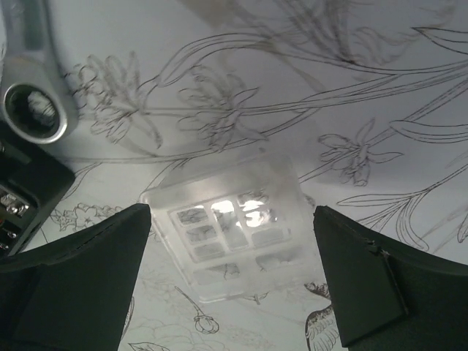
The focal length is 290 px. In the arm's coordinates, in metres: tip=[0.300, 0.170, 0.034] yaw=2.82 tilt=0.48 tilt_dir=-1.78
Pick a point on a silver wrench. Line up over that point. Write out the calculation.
Silver wrench: at (39, 110)
Spot straight below the gripper: (229, 190)
Gap right in the image ≈ -0.105 m
Gap up in the image ≈ 0.048 m
Image right, in the arm's axes = (cos(yaw), sin(yaw)) = (cos(2.82), sin(2.82)) = (-0.949, 0.316)
Image up, in the arm's axes = (-sin(yaw), cos(yaw)) = (-0.316, -0.949)
Move = gap right × image right + gap up × image up = -0.105 × (-0.949, 0.316) + 0.048 × (-0.316, -0.949) = (0.084, -0.079) m
New position = tip + move = (0.300, 0.170) + (0.084, -0.079) = (0.384, 0.091) m
Distance to move = √(0.084² + (-0.079)²) = 0.115 m
Lined up already (within 0.02 m)? 0.115 ≥ 0.02, so no
